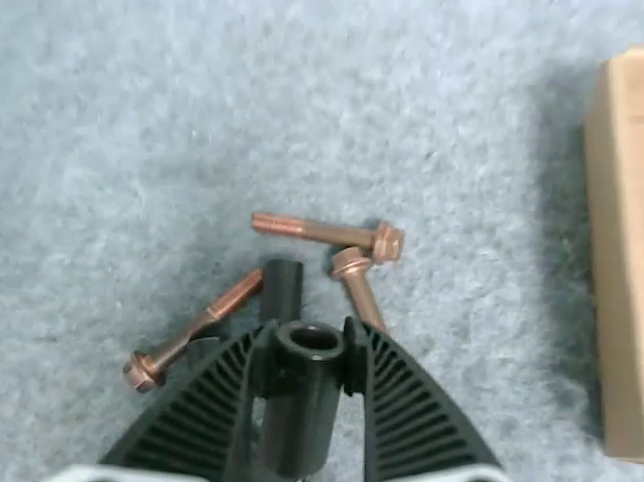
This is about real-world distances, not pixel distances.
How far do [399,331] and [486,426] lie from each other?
49mm

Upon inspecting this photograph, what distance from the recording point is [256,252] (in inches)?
9.14

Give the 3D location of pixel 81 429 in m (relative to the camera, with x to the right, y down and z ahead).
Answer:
(-0.108, 0.085, 0.218)

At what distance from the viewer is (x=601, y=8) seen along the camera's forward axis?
24.1cm

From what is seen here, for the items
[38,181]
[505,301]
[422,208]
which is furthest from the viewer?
[38,181]

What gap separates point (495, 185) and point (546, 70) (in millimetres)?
68

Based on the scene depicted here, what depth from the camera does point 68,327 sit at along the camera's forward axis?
0.783ft

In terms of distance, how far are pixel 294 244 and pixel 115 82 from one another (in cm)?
16.0

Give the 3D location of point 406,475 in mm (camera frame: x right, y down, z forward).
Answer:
(14, 39, 78)

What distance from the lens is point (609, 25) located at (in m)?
0.237

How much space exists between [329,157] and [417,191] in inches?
1.91

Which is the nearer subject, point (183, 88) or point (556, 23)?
point (556, 23)

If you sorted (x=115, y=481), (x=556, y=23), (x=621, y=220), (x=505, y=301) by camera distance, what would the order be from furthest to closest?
(x=556, y=23) > (x=505, y=301) > (x=621, y=220) > (x=115, y=481)

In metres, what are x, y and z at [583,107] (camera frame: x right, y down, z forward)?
(0.124, -0.064, 0.224)

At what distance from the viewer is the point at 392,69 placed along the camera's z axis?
0.254 metres

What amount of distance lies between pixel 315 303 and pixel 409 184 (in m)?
0.073

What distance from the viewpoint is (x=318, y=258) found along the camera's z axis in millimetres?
224

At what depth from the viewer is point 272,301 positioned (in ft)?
0.675

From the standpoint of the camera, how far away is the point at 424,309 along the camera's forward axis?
0.205m

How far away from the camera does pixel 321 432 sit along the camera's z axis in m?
0.126

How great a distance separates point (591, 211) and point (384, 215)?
88 millimetres

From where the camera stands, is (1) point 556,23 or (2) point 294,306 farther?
(1) point 556,23
